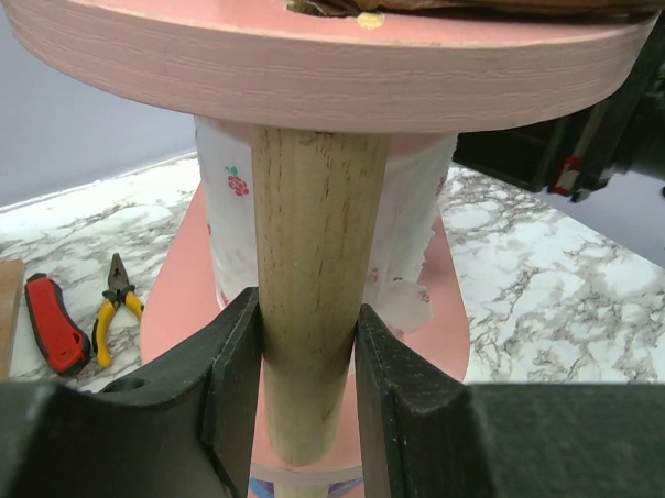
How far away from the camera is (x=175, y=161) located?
0.698 metres

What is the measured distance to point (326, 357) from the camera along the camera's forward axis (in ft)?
0.306

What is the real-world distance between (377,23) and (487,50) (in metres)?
0.019

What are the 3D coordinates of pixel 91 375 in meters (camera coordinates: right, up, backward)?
(-0.231, -0.121, -0.407)

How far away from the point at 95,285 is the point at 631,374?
1.978ft

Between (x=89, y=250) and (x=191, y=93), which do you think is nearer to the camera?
(x=191, y=93)

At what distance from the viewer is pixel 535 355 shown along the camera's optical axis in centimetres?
46.6

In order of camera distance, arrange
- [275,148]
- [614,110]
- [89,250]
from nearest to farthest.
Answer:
[275,148] < [614,110] < [89,250]

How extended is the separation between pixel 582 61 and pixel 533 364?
1.457ft

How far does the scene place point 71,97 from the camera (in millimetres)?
575

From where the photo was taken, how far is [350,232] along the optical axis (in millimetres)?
105

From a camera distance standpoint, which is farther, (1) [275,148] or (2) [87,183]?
(2) [87,183]

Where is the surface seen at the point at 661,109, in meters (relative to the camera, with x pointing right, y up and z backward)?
(0.143, 0.061, -0.187)

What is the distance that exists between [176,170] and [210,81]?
0.653 m

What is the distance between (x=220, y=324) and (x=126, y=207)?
557 mm

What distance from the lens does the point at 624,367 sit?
1.518ft

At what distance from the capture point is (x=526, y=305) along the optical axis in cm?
52.2

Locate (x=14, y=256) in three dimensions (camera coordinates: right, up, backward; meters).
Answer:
(-0.384, -0.009, -0.515)

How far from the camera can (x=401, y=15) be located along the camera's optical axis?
0.077 metres

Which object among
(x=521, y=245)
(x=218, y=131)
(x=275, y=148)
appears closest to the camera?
(x=275, y=148)

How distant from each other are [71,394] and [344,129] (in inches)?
2.31

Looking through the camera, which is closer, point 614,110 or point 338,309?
point 338,309

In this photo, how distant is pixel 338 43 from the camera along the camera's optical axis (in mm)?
67
